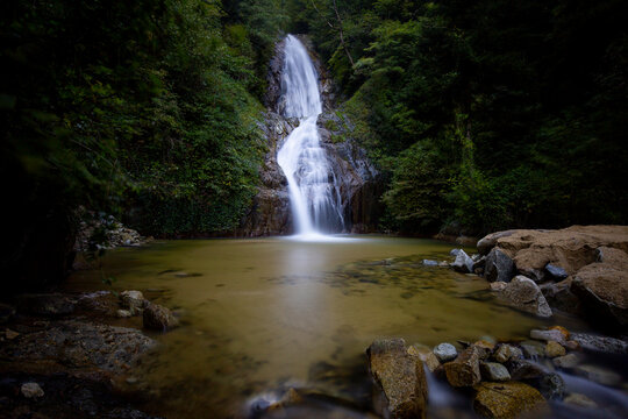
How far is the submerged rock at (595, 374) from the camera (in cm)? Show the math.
Opposite edges: (574, 367), (621, 382)
True size ~ 30.8 cm
Size in the image = sqrt((621 - 574)**2 + (382 - 367)**2) = 49 px
Focal length ~ 270 px
Depth = focal length * true size / size in the image = 270 * 30.8 / 49 = 169.7 cm
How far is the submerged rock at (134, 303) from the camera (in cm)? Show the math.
Opposite edges: (118, 300), (146, 300)
True size ~ 26.8 cm
Size in the image = 146 - 118 = 28 px
Depth = focal length * true size / size in the image = 270 * 26.8 / 28 = 258.4 cm
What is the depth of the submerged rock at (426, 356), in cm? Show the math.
Opposite edges: (412, 345), (438, 369)
True size ~ 24.1 cm
Size in the image = sqrt((438 - 412)**2 + (369 - 345)**2) = 35 px
Depth = focal length * true size / size in the image = 270 * 24.1 / 35 = 185.9 cm
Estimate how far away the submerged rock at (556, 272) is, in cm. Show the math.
Opposite edges: (545, 265), (566, 278)
True size ~ 30.1 cm
Size in the image = sqrt((566 - 545)**2 + (278 - 265)**2) = 25 px
Depth = focal length * true size / size in the image = 270 * 30.1 / 25 = 325.1 cm
